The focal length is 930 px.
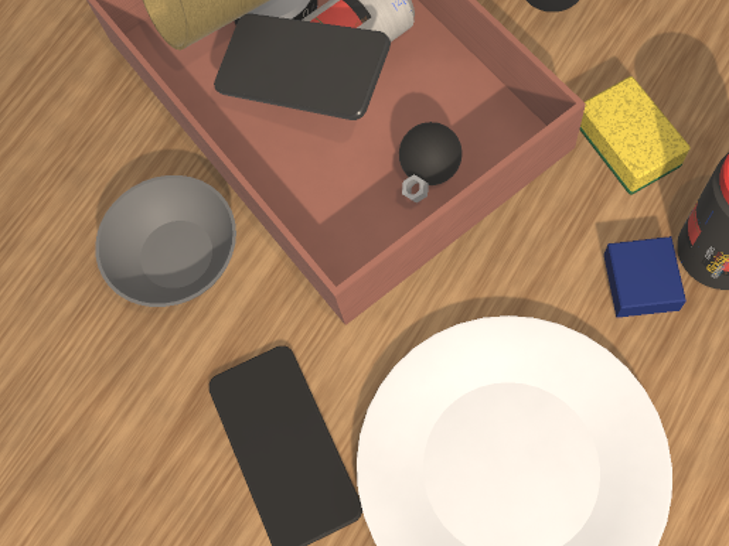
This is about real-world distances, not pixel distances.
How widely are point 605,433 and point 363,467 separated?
192mm

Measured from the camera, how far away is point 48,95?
0.899 metres

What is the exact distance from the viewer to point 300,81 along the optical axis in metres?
0.785

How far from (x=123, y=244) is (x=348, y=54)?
256mm

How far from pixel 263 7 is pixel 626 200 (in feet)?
1.231

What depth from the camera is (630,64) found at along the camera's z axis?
2.800 ft

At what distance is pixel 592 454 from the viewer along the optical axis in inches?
28.64

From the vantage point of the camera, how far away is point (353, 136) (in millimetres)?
849

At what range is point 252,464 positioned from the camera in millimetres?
745

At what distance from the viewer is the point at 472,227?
809 millimetres

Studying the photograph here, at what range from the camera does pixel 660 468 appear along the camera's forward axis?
704 millimetres

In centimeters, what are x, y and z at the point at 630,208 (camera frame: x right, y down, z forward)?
(23.0, -5.6, 80.3)

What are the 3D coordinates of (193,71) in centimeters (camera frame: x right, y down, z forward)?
(-16.4, -19.3, 89.0)

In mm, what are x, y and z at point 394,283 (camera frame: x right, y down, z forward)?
(25, 9, 788)

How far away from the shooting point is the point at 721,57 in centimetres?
84.7
